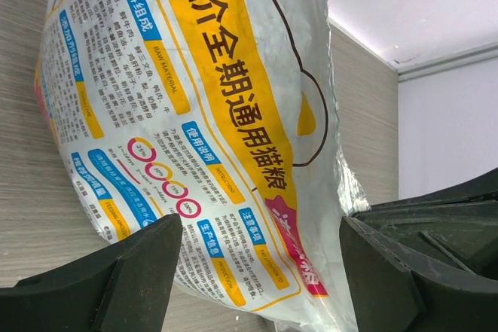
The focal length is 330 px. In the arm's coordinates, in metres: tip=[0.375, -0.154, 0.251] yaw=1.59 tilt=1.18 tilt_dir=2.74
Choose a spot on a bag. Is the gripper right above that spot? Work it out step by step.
Bag: pixel (184, 83)
Spot straight below the gripper: (88, 222)
Error right in the picture ≈ -0.018 m (measured parallel to the ground, though from here the point appears right of the landing spot)
Error up in the picture ≈ 0.073 m
Picture right, in the arm's axes = (cos(yaw), sin(yaw)) = (cos(1.59), sin(1.59)) = (-0.019, 1.000)
Picture up, in the arm's axes = (-sin(yaw), cos(yaw)) = (-1.000, -0.019)
Move = error right × picture right + error up × picture up = -0.018 × (-0.019, 1.000) + 0.073 × (-1.000, -0.019) = (-0.073, -0.019) m
New position = tip + move = (0.375, -0.154) + (-0.073, -0.019) = (0.302, -0.173) m
Distance to move = √((-0.073)² + (-0.019)²) = 0.075 m
Lined up (within 0.02 m)? 0.075 ≥ 0.02, so no
